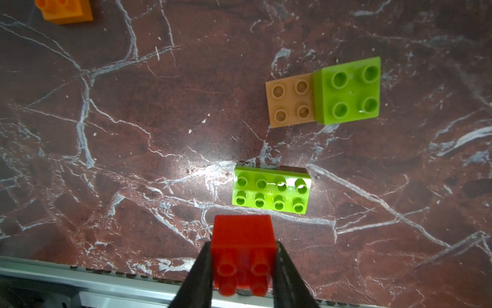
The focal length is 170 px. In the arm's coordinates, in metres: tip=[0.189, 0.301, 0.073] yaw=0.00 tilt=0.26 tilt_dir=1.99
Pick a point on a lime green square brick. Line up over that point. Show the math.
Lime green square brick: pixel (264, 188)
Going straight down, the gripper lands at: (242, 249)
Gap right in the image ≈ 0.011 m
Gap up in the image ≈ 0.011 m
Image right, in the arm's axes = (cos(yaw), sin(yaw)) = (cos(0.00), sin(0.00)) = (1.000, 0.000)
Image up, in the arm's axes = (-sin(yaw), cos(yaw)) = (0.000, 1.000)
Move = gap right × image right + gap up × image up = 0.011 × (1.000, 0.000) + 0.011 × (0.000, 1.000) = (0.011, 0.011) m
New position = tip + move = (0.189, 0.301) + (0.011, 0.011) = (0.200, 0.312) m
Length of the move = √(0.011² + 0.011²) = 0.016 m
Lined up before moving (within 0.02 m)? 0.016 < 0.02, so yes
